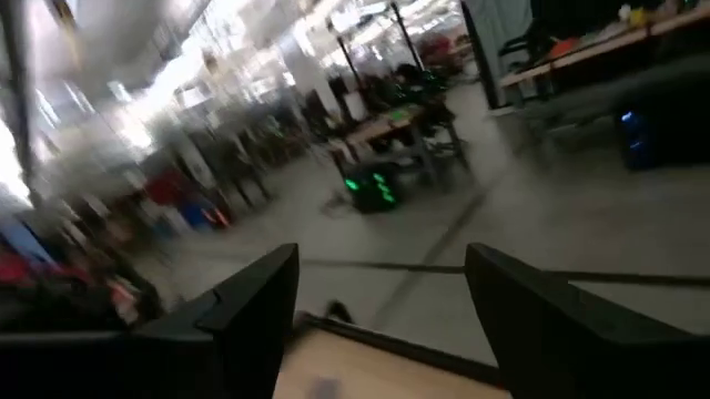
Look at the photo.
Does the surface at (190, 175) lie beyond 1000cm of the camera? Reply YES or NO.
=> NO.
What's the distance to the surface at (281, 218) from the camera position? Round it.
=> 521cm.
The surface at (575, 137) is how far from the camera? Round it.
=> 321cm.
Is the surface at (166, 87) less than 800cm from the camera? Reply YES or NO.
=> YES.
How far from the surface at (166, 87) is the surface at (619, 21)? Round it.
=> 522cm.
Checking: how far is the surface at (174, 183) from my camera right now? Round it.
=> 546cm.
